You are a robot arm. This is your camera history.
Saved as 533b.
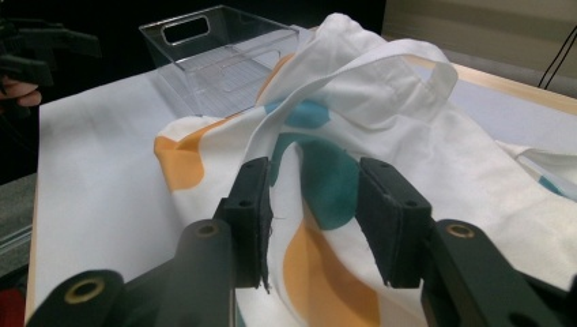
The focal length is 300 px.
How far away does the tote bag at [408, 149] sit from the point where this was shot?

23 cm from the camera.

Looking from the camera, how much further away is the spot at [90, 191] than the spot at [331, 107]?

6 cm more distance.

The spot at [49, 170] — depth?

The camera is 34 cm from the spot at [49, 170].

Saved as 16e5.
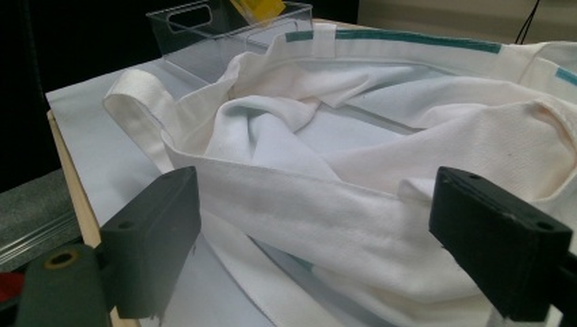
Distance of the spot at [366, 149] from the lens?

I'd say 19 cm.

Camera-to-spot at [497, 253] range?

Roughly 7 cm from the viewpoint.

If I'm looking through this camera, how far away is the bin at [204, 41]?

Estimated at 37 cm.

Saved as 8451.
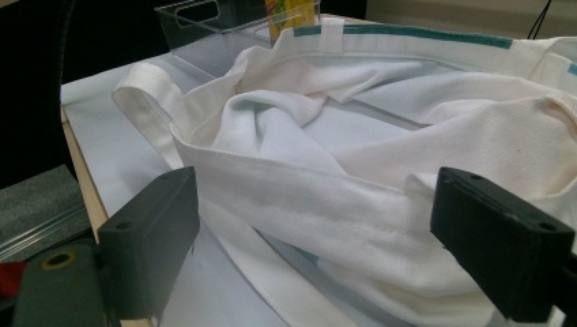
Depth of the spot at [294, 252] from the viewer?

Somewhere near 19 cm.

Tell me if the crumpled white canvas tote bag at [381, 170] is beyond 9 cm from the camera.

yes

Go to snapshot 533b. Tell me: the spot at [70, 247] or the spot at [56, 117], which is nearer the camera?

Looks like the spot at [70, 247].

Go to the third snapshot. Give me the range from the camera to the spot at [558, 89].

It's roughly 20 cm from the lens.

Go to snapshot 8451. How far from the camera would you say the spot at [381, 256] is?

Approximately 15 cm.

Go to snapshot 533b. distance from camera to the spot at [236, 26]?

It's roughly 54 cm from the lens.

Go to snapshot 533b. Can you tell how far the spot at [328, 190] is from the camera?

The spot at [328, 190] sits about 18 cm away.

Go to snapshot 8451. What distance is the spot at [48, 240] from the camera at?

112 cm, roughly.

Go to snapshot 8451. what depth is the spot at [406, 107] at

Estimated at 27 cm.

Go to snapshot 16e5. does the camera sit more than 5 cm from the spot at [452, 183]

yes

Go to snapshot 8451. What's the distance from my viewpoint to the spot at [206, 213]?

That's 22 cm.

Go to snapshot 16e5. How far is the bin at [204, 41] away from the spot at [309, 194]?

Around 29 cm, point to point.

